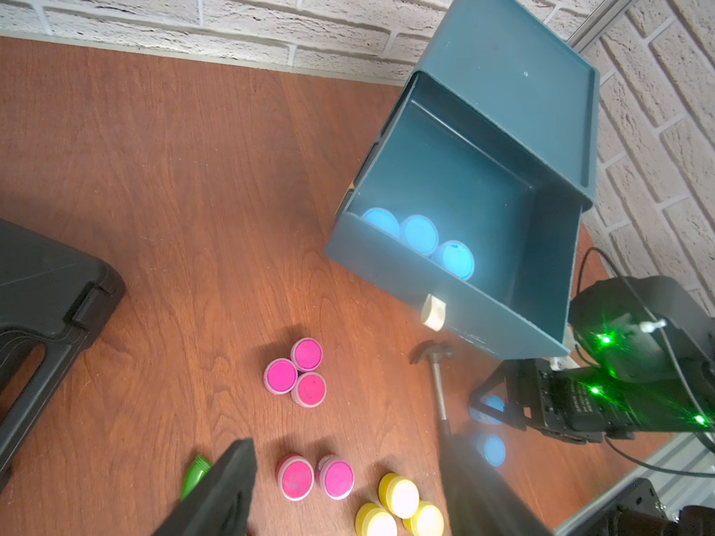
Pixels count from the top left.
Point x=608, y=42 sits 601 millimetres from the camera.
Relative to the camera, point x=496, y=235 sits at a depth of 314 millimetres.
The vector from point x=608, y=42 to point x=451, y=52 has a length of 584 millimetres.
Looking at point x=451, y=52 and point x=214, y=516, the one further back is point x=451, y=52.
From the viewpoint of this photo, point x=72, y=392 is 266 millimetres away.
The straight-line distance between point x=72, y=392 and point x=496, y=235 is 429 millimetres.
Seen from the camera, point x=504, y=322 lies at a depth of 208 millimetres.
In camera coordinates, point x=0, y=321 has a depth of 219 millimetres.
